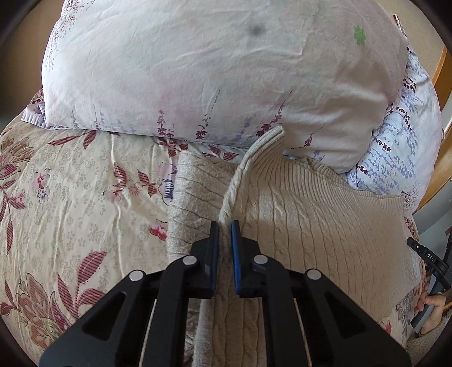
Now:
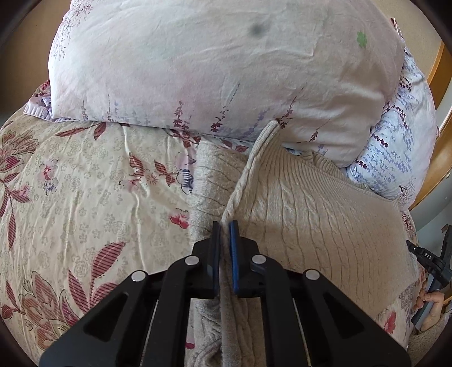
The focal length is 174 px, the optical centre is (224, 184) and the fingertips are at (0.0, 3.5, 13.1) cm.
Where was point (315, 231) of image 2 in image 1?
[306, 235]
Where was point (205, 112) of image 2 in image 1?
[188, 120]
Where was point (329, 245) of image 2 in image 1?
[318, 251]
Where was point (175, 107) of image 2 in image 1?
[156, 117]
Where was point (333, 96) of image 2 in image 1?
[327, 98]
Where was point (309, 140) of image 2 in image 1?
[303, 146]
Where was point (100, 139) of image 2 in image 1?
[89, 148]
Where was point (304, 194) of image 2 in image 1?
[294, 199]
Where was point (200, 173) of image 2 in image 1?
[178, 184]
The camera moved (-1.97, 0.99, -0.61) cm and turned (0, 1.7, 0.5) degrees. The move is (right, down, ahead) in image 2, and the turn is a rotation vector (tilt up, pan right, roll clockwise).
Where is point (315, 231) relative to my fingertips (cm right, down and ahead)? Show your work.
Match in image 1: (306, 235)
Lens distortion: too large to triangulate
Depth by eye: about 14.5 cm
Right of the camera: about 8.7 cm
Down from the camera: about 4.5 cm
Offset = (right, down, depth) - fingertips = (8.7, 4.5, 14.5) - (0.0, 3.5, 13.1) = (8.7, 1.0, 1.4) cm
Would closing now pinch that exact spot? no
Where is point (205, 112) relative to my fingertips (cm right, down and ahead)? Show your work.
Match in image 1: (188, 120)
Lens distortion: small
Corrected for the turn = (188, 120) rotated by (0, -1.7, -0.5) degrees = (182, 120)
Parallax in x = 182 - 205 = -23 px
Pixels from centre = 182 - 224 = -42 px
Depth = (focal length * move right - pixels from centre * move ahead) / parallax = (174 * (-1.97) - (-42) * (-0.61)) / (-23) = (-342.78 - 25.62) / (-23) = -368.4 / (-23) = 16.0 cm
Right of the camera: about -1.9 cm
Down from the camera: about -7.1 cm
Offset = (right, down, depth) - fingertips = (-1.9, -7.1, 16.0) - (0.0, 3.5, 13.1) = (-1.9, -10.6, 2.9) cm
Would closing now pinch that exact spot? no
